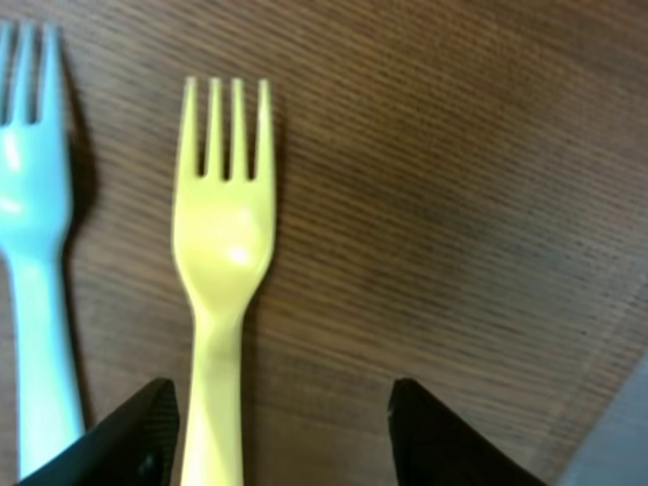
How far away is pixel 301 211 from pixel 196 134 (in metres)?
0.034

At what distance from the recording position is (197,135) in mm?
108

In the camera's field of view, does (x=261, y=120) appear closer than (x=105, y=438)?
No

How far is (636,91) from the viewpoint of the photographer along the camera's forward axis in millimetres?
123

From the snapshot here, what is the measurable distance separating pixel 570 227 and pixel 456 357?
5.0cm

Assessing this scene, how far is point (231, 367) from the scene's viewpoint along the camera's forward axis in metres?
0.120

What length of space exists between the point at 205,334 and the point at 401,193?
0.065 m

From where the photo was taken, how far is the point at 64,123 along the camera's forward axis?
0.101 m

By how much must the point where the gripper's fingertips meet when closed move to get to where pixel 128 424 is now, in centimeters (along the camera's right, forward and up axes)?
(-2.3, -2.7, 0.5)

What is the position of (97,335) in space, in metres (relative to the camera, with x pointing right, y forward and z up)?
(-0.064, 0.119, -0.026)

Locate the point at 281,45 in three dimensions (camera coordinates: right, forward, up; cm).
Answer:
(-1.1, 10.7, 4.8)

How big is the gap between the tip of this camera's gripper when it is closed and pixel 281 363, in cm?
3.4

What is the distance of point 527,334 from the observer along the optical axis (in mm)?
138

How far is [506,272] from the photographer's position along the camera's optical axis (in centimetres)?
13.1

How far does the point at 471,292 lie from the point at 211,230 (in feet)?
0.252

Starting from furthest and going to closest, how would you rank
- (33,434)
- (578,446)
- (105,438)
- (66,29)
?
(578,446)
(33,434)
(66,29)
(105,438)

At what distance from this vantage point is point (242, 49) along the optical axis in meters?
0.106

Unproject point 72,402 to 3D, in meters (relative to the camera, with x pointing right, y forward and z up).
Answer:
(-0.073, 0.120, -0.046)

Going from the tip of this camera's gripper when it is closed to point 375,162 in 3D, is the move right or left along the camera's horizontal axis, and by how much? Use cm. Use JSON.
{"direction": "right", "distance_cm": 2.2}

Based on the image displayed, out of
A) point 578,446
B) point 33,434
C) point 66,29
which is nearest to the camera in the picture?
point 66,29

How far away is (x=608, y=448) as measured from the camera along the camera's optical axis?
15.3 cm

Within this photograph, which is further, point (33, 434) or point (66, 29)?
point (33, 434)

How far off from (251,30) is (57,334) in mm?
95

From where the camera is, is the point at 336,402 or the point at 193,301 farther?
the point at 336,402

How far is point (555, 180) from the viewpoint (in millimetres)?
126

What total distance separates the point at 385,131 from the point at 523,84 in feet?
0.124

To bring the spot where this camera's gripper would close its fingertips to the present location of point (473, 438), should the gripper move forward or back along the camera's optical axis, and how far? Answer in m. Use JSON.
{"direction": "back", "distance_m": 0.026}
